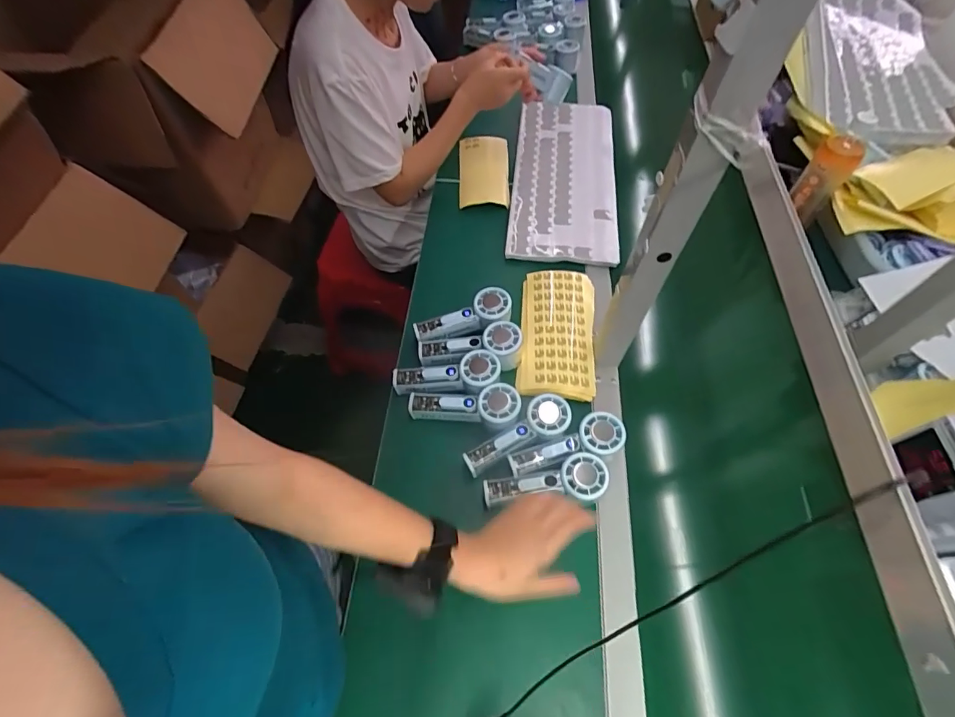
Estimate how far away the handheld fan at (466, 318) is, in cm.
70.1
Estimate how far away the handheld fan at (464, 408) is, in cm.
62.7
